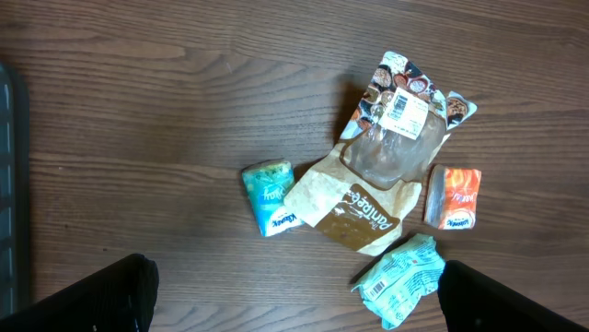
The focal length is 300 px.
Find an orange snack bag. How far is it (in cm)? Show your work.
Pixel: (455, 183)
Opposite edges: (448, 229), (456, 168)
Size in the image = √((456 - 448)² + (229 - 168)²) = 62 px
Real size ≈ 7.3 cm
Depth = focal length · real size / size in the image = 300 · 7.3 / 62 = 35.3 cm
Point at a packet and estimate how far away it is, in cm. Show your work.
Pixel: (401, 279)
Opposite edges: (370, 310), (434, 250)
Size in the image = √((434 - 370)² + (310 - 250)²) = 88 px
Real size ≈ 10.6 cm
Depth = focal length · real size / size in the image = 300 · 10.6 / 88 = 36.1 cm
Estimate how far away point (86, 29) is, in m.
0.295
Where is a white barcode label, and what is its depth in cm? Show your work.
Pixel: (406, 112)
Opposite edges: (397, 132), (414, 96)
Size in the image = √((414 - 397)² + (132 - 96)²) = 40 px
Real size ≈ 3.8 cm
Depth = focal length · real size / size in the image = 300 · 3.8 / 40 = 28.5 cm
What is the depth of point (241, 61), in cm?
32.4
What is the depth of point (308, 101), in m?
0.341
